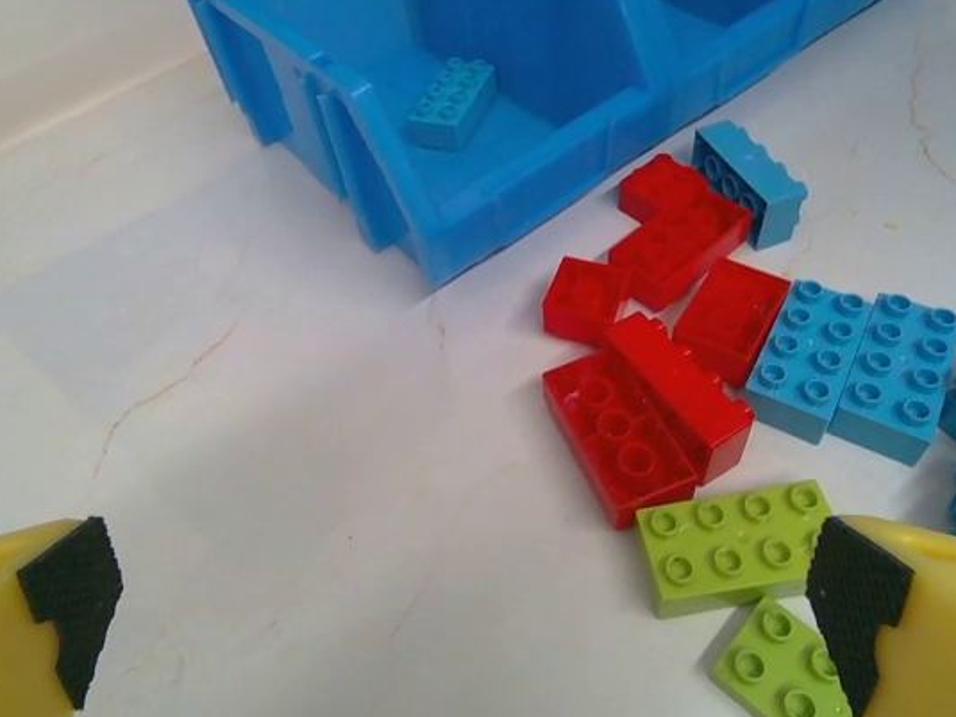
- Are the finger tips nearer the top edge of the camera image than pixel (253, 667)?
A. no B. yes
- B
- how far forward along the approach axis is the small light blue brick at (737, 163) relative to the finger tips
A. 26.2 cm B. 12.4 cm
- A
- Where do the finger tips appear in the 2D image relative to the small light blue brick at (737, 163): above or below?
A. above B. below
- B
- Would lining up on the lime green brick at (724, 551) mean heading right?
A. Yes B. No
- A
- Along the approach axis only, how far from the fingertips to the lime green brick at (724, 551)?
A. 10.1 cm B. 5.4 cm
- A
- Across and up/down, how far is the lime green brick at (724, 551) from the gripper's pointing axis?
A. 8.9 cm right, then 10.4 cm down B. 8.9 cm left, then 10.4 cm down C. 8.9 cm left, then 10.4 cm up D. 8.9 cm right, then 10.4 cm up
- A
